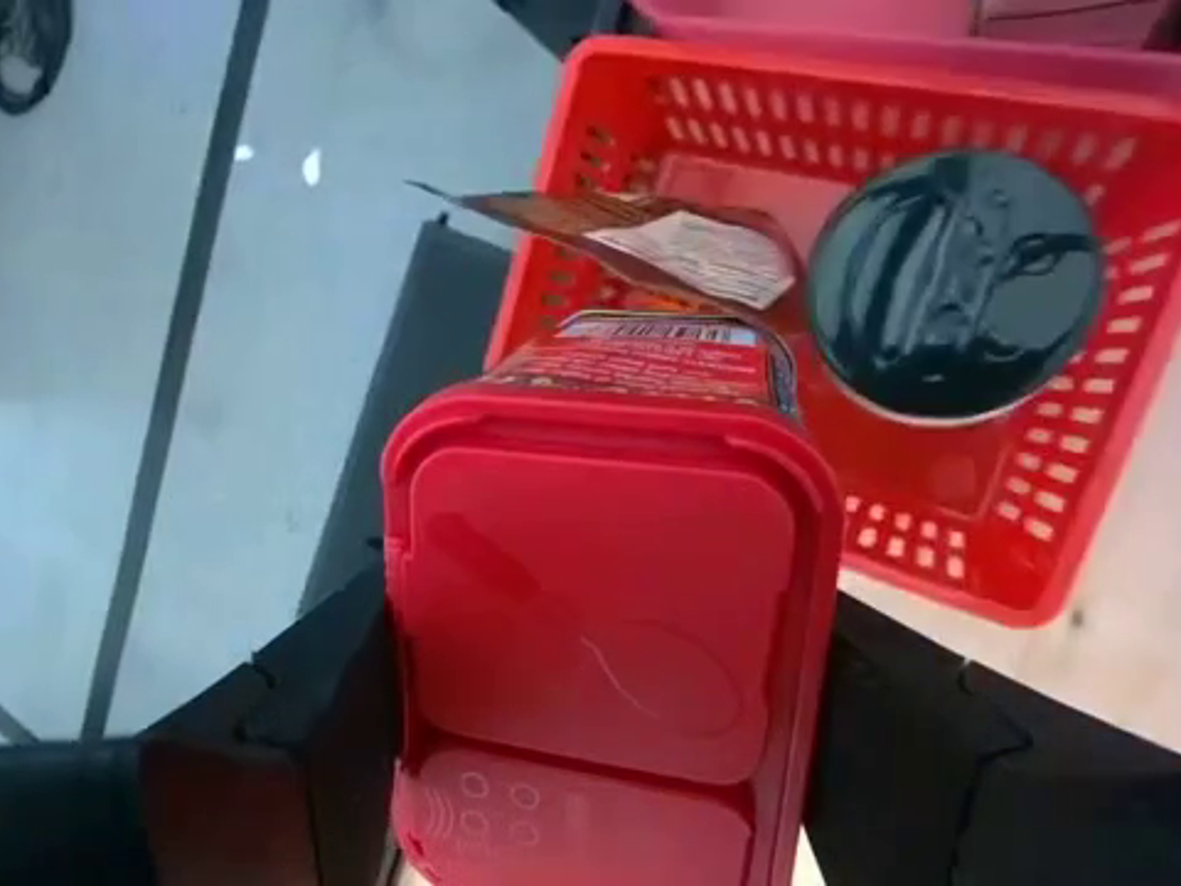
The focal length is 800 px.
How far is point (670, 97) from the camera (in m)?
0.22
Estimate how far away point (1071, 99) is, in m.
0.16
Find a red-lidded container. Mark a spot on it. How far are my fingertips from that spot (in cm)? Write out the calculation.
Where the fingertips would meet: pixel (582, 590), depth ~ 11.0 cm
Red-lidded container: pixel (613, 505), depth ~ 7.2 cm
Forward = object depth - fingertip depth = 7.2 - 11.0 = -3.8 cm
Right of the fingertips ~ -0.1 cm
Down from the fingertips ~ -1.4 cm
Total distance = sqrt(forward**2 + right**2 + down**2) = sqrt((-3.8)**2 + (-0.1)**2 + (-1.4)**2) = 4.1 cm
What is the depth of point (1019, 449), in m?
0.19
